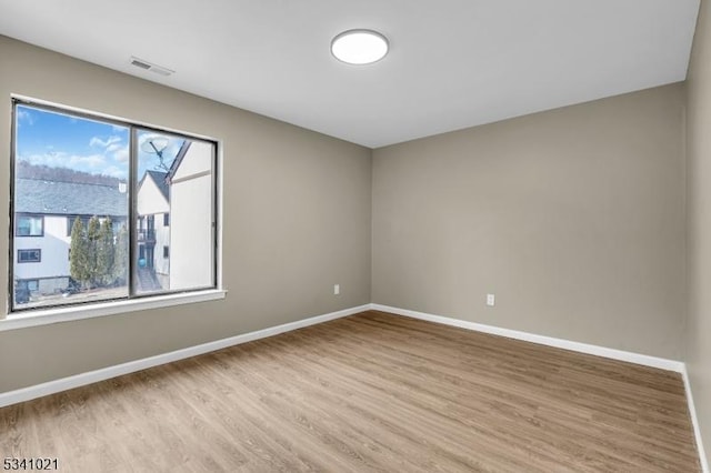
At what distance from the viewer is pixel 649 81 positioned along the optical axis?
2.93 metres

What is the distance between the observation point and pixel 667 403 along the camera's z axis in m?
2.39

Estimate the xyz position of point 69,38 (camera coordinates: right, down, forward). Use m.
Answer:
(-2.00, -1.39, 2.35)

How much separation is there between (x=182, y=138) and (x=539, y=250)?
392cm

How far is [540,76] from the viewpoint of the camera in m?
2.85

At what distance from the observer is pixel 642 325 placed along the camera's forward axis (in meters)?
3.09

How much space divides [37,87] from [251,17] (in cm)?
173

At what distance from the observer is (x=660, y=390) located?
259 centimetres

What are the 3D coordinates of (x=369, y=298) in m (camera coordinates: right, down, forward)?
(0.22, 0.98, 5.33)

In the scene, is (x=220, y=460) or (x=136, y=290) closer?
(x=220, y=460)

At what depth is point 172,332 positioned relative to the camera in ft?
10.3

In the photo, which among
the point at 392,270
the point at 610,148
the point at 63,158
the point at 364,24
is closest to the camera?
the point at 364,24

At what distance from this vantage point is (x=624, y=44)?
2.38 metres

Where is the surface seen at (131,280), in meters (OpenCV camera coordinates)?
(-1.99, 0.39, 2.99)

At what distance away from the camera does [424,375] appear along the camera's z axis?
9.41 feet

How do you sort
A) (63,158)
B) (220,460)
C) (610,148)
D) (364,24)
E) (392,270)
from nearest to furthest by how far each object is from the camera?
(220,460) → (364,24) → (63,158) → (610,148) → (392,270)

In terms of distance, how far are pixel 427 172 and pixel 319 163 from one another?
1.49 m

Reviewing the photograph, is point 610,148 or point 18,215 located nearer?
point 18,215

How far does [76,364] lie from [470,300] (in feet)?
12.9

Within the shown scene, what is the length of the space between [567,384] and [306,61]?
10.8 ft

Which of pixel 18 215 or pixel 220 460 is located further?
pixel 18 215

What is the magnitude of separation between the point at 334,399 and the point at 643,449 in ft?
6.13

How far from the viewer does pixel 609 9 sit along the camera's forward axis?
6.59 ft
